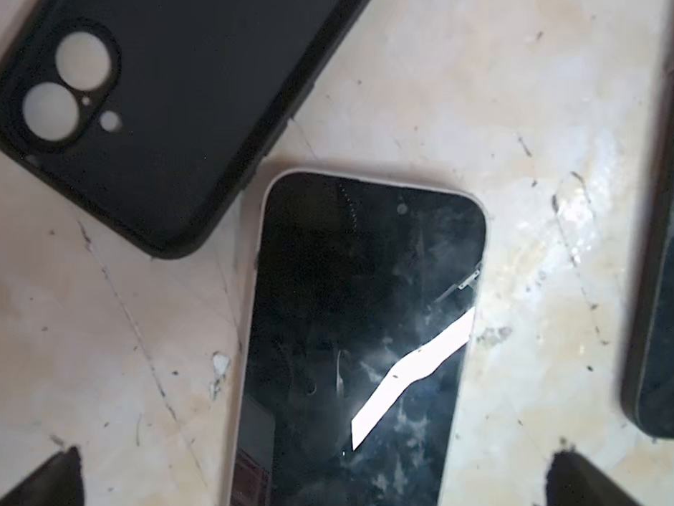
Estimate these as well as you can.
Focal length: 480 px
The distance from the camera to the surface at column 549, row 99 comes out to 15.7 centimetres.
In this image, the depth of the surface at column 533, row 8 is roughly 15.1 centimetres.
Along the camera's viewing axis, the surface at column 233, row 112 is 14.7 centimetres out.
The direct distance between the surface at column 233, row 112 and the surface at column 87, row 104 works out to 4.5 centimetres.
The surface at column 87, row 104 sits 14.3 centimetres from the camera.
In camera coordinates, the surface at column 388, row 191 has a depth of 14.8 centimetres.
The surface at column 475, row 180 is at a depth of 16.1 centimetres.
